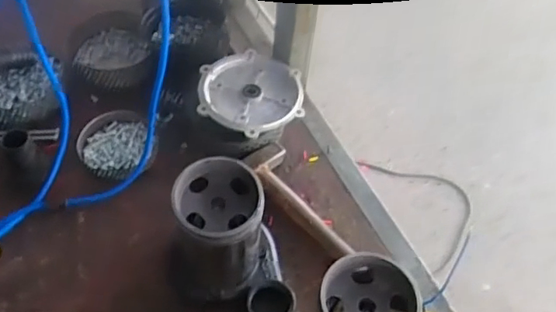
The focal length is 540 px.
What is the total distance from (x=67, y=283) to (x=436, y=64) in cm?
162.4

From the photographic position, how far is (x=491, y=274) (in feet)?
5.013

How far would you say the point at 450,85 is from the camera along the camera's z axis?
1.914 m

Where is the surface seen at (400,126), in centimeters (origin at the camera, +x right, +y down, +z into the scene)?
(42.1, -10.0, 184.6)

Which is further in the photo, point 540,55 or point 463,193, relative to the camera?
point 540,55

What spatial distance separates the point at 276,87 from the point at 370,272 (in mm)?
329

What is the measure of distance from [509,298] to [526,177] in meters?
0.382

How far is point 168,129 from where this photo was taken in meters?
0.774

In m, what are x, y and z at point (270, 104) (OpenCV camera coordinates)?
(-0.010, -0.070, 0.728)

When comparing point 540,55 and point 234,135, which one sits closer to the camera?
point 234,135

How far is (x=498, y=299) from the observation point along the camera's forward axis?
1482mm

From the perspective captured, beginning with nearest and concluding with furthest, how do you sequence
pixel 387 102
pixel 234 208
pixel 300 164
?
pixel 234 208, pixel 300 164, pixel 387 102

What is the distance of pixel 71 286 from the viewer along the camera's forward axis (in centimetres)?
63.4

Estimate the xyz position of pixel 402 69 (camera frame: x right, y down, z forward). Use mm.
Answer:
(450, -313, 1934)

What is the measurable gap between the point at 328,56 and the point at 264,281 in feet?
4.721

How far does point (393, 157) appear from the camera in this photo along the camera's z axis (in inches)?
70.09

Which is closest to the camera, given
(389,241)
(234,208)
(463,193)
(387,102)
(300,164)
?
(234,208)

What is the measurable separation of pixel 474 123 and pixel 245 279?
1.419 meters

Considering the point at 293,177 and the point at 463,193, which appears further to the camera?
the point at 463,193

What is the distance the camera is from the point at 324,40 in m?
1.968

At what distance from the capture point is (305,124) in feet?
2.616

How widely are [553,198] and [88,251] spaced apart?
4.654 feet

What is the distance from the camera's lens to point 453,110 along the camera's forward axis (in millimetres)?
1857
